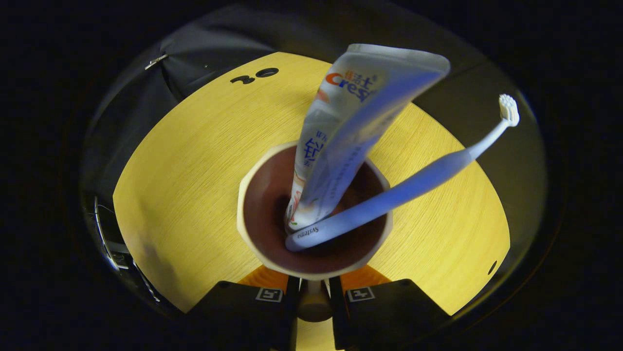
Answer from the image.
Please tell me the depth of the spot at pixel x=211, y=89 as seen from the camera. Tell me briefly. Looks like 26.5 cm.
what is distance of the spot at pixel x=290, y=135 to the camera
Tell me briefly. 20.7 cm.
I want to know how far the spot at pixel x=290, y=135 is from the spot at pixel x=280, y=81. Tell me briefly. Somewhere around 16.8 cm.
